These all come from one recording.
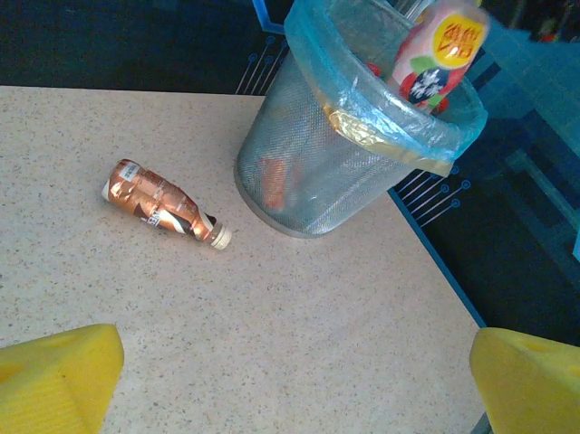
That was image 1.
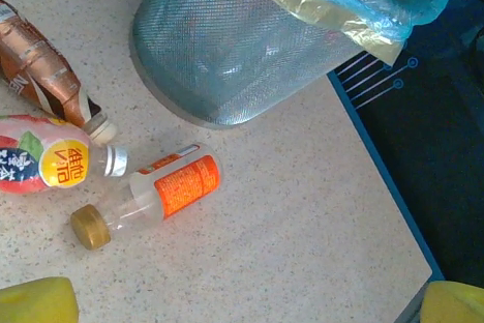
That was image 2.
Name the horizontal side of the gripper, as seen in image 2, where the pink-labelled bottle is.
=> left
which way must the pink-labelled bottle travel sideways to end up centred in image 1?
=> left
